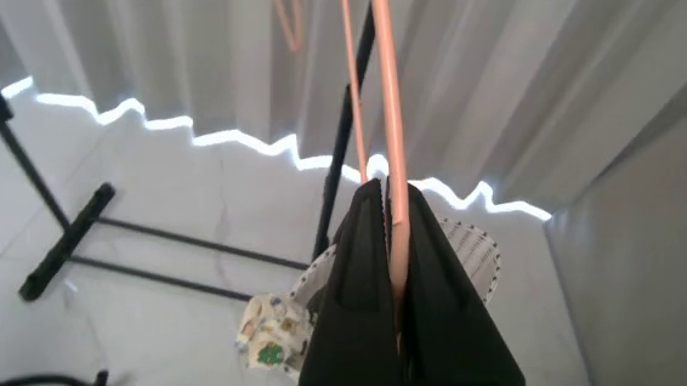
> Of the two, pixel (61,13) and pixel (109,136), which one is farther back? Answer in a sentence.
Between pixel (61,13) and pixel (109,136), the one lying at greater depth is pixel (109,136).
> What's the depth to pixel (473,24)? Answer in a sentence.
In this image, the depth of pixel (473,24) is roughly 41.5 inches.
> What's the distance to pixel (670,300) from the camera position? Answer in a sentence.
In this image, the depth of pixel (670,300) is roughly 40.4 inches.
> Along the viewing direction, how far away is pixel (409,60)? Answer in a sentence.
Looking through the camera, pixel (409,60) is about 45.3 inches away.
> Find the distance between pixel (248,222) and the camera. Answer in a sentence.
Judging by eye, pixel (248,222) is 51.8 inches from the camera.
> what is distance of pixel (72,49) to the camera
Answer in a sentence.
Measured from the camera, pixel (72,49) is 50.5 inches away.
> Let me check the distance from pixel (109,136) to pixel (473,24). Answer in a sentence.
A straight line from pixel (109,136) to pixel (473,24) would be 50.1 inches long.
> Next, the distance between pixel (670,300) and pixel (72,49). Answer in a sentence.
Between pixel (670,300) and pixel (72,49), the distance is 76.6 inches.
